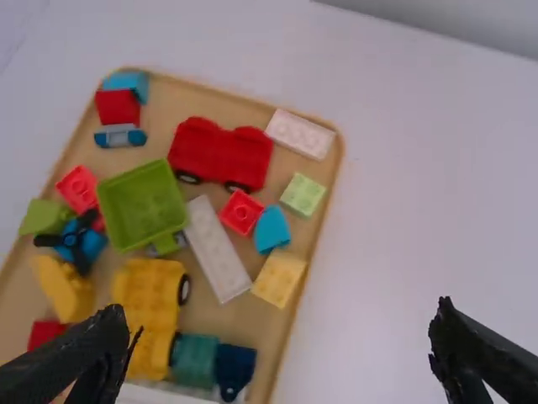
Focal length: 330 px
Question: Does the yellow block at pixel 277,281 measure under 1.3 centimetres across? Write 1 for yes and 0 for no.
Answer: 0

Question: So if the wooden tray at pixel 247,321 were to go to where the red block at pixel 239,215 is, what's that move in the camera's left/right, up/down and forward/back?
Answer: Left 0.7 centimetres, up 9.5 centimetres, forward 0.4 centimetres

Question: Robot gripper fingers open to 2 centimetres: is the pale green block at pixel 303,194 narrow enough to fit between them? Write 1 for yes and 0 for no.
Answer: 0

Question: what's the camera-frame offset from the wooden tray at pixel 247,321 to the pale green block at pixel 303,194 (left/right, up/down, forward/back)?
Answer: Right 5.1 centimetres, up 11.4 centimetres, forward 1.1 centimetres

Question: Can you confirm whether the red block at pixel 239,215 is wider than 1.8 centimetres? Write 1 for yes and 0 for no.
Answer: 1

